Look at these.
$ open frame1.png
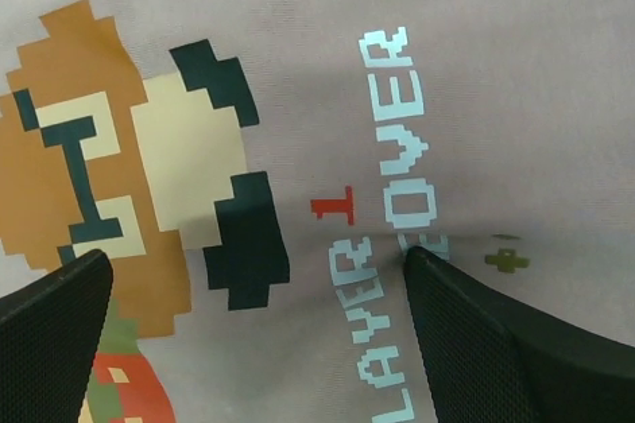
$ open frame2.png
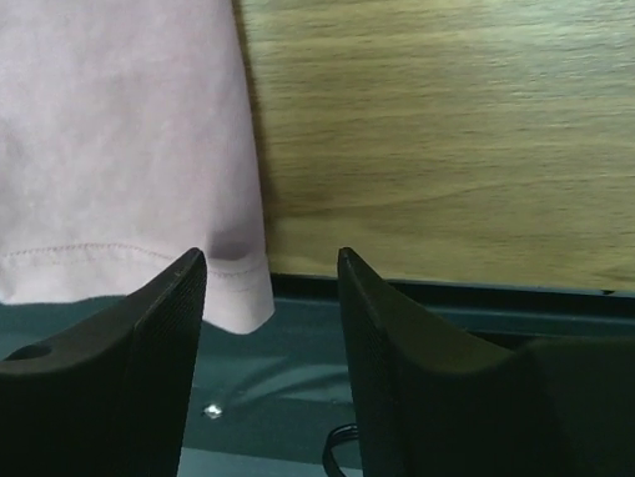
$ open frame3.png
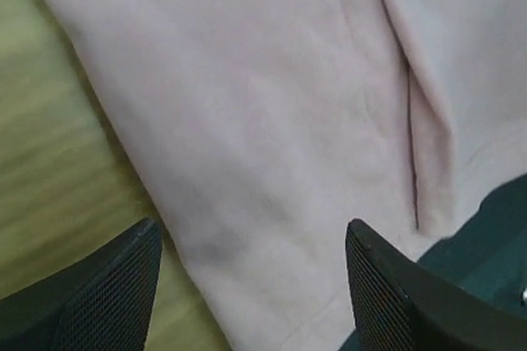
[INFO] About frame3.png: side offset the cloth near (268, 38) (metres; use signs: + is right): 0.005
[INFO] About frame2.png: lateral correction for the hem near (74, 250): left
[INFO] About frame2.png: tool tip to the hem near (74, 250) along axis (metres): 0.016
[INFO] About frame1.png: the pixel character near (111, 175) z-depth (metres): 0.169
